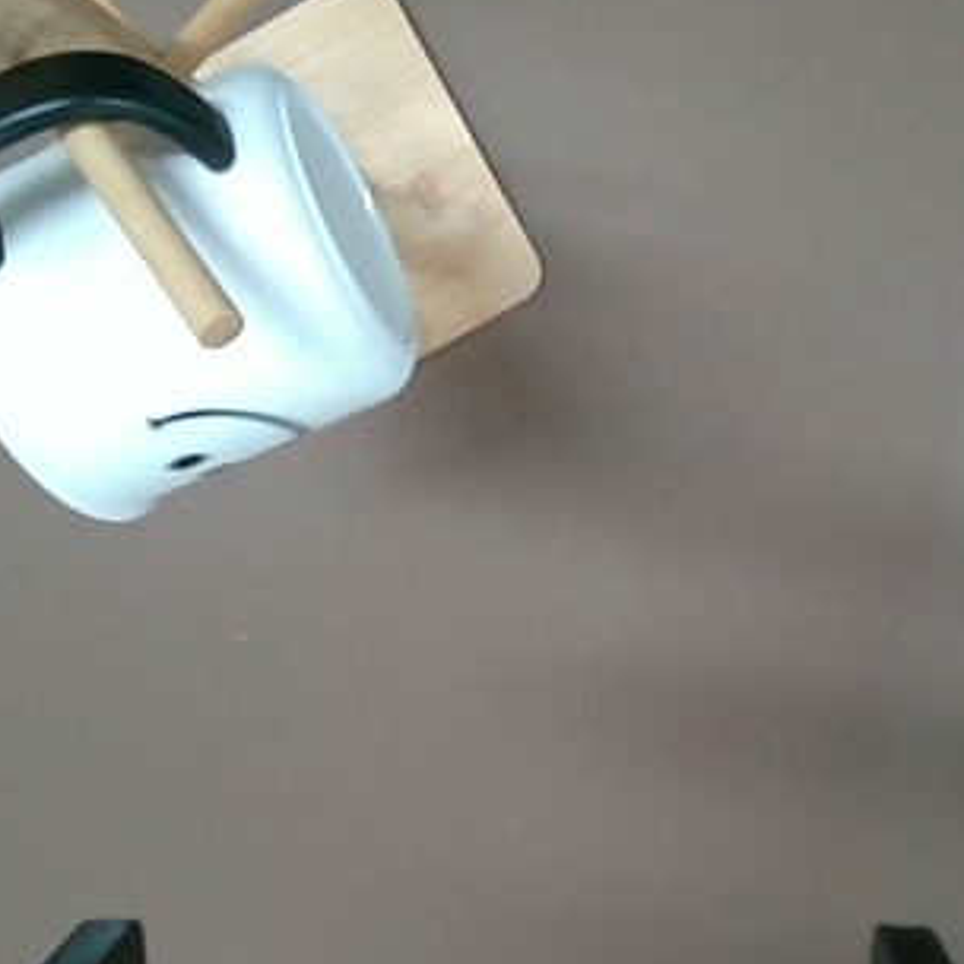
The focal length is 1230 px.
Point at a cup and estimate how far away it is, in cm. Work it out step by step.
Location: (93, 385)
Endpoints: (57, 57), (247, 459)
Span in the image = √((247 − 57)² + (459 − 57)²) = 445 px
True span ≈ 9.7 cm
Depth = focal length × true span ÷ span in the image = 1230 × 9.7 ÷ 445 = 26.8 cm
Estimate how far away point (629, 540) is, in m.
0.571
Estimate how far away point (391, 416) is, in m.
0.565
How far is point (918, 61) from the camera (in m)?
0.548
